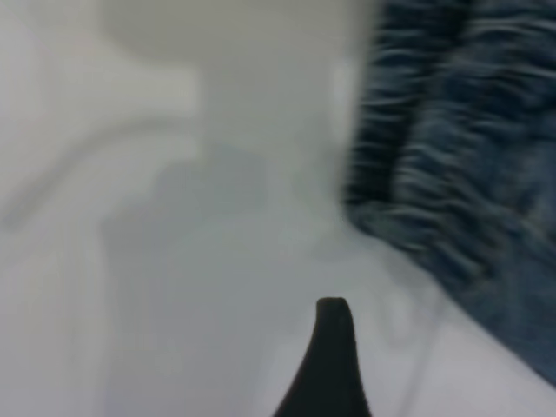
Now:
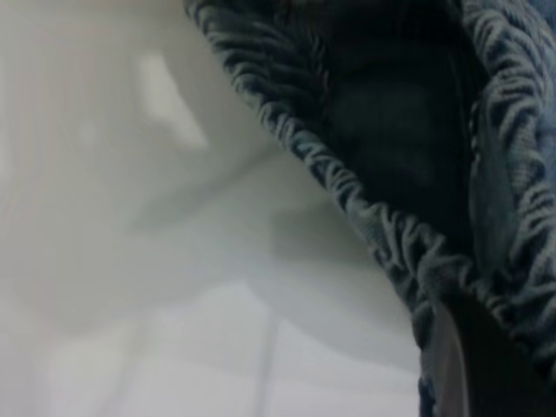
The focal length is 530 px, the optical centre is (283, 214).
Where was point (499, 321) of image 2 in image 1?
on the gripper
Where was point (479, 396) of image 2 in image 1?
on the gripper
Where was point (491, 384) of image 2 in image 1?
on the gripper
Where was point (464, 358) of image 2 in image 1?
on the gripper
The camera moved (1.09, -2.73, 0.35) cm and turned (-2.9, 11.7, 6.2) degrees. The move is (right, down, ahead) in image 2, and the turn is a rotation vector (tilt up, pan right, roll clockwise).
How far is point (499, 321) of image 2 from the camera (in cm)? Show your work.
In image 1: it moves with the camera, so can't triangulate
Estimated depth ≈ 11.3 cm
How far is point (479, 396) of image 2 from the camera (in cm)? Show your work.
In image 1: it moves with the camera, so can't triangulate
Estimated depth ≈ 8.7 cm
